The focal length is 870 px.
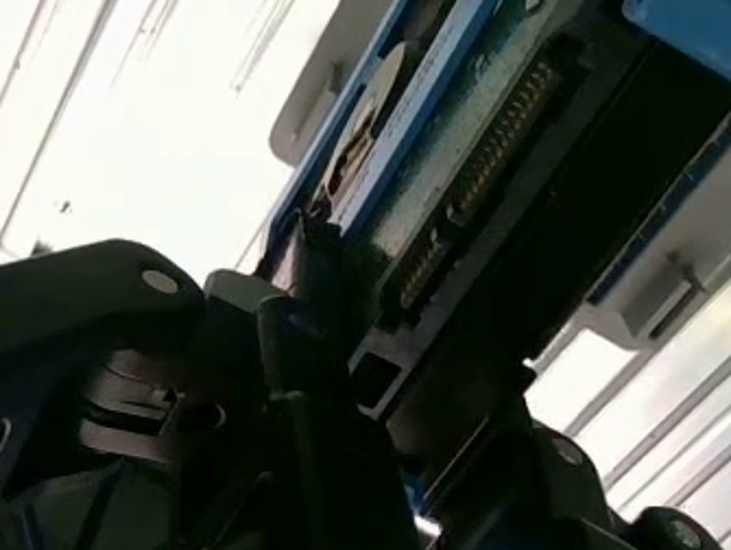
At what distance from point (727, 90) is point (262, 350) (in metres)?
0.064

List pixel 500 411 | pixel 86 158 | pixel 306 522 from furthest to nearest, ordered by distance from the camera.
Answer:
pixel 86 158
pixel 500 411
pixel 306 522

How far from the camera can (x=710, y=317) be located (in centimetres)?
43.0

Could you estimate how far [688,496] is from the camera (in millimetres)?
480

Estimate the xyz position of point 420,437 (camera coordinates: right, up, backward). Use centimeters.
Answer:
(0.8, -2.5, -13.0)

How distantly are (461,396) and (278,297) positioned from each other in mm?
31

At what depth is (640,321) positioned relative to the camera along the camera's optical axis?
1.319 feet

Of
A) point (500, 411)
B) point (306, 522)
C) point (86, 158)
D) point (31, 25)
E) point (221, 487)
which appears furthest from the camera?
point (86, 158)

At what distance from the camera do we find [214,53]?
374 millimetres

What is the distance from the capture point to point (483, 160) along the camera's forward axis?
0.385ft

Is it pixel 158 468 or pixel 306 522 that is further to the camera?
pixel 158 468

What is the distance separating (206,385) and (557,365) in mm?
354

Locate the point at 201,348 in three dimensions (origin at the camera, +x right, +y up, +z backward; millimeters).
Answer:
(-21, -9, -111)

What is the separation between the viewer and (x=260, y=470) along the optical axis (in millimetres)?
93

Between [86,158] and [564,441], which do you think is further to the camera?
[86,158]

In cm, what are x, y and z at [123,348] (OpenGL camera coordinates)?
(-2.9, -0.9, -10.1)

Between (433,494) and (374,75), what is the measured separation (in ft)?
0.367

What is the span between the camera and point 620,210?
11.4 cm

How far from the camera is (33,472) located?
9.5 cm

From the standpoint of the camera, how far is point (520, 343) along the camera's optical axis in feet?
0.405

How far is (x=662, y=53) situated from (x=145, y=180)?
324mm

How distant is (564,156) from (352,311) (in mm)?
40

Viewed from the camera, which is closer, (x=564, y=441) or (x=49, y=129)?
(x=564, y=441)
